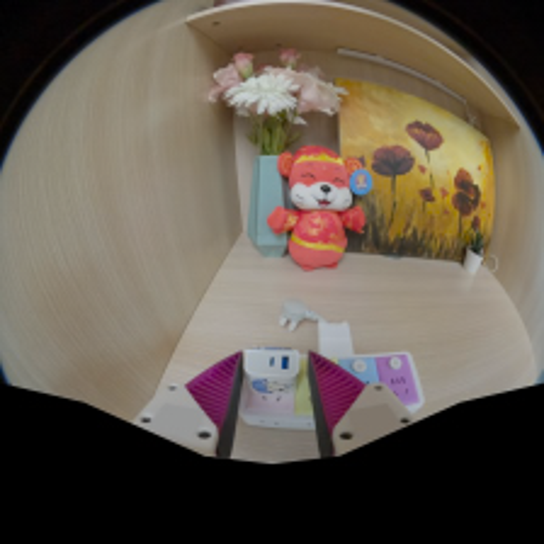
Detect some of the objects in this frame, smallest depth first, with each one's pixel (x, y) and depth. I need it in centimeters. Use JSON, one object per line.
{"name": "colorful power strip", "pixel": [394, 370], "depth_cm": 17.6}
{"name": "white power plug", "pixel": [295, 312], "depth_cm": 26.4}
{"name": "red plush toy", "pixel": [319, 180], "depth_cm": 31.8}
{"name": "light blue vase", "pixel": [268, 185], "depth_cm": 35.6}

